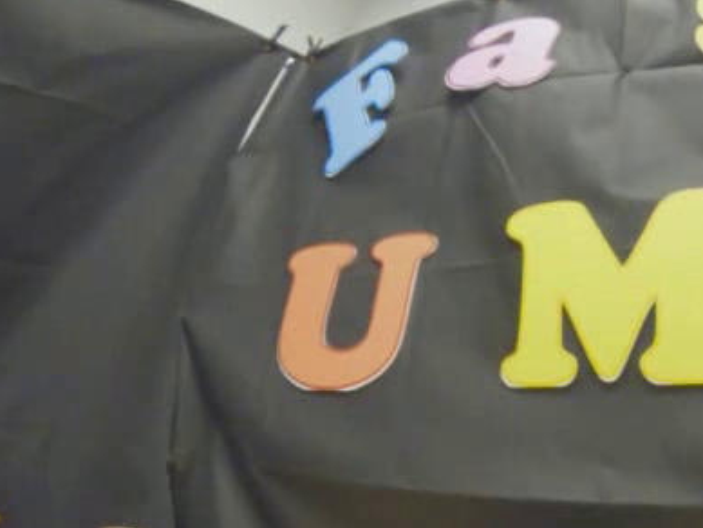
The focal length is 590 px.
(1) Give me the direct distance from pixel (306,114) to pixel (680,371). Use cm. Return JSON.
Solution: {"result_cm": 114.4}
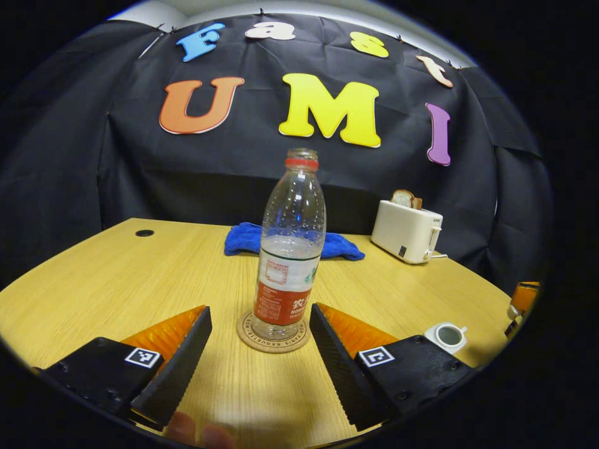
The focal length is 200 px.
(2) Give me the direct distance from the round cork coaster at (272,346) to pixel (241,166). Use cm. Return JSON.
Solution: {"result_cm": 51.7}
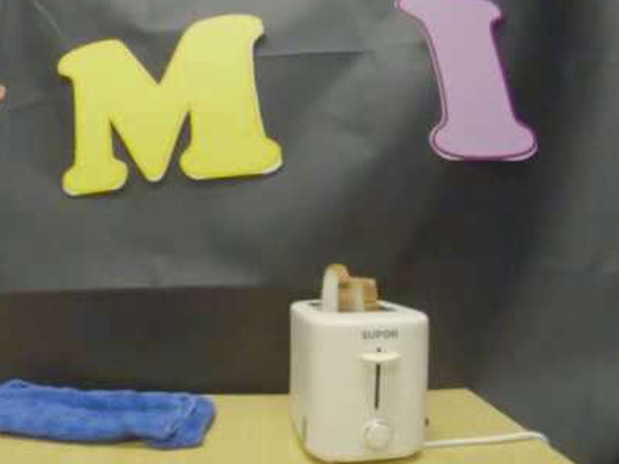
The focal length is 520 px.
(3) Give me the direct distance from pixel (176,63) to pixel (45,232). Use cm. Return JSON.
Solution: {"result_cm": 38.3}
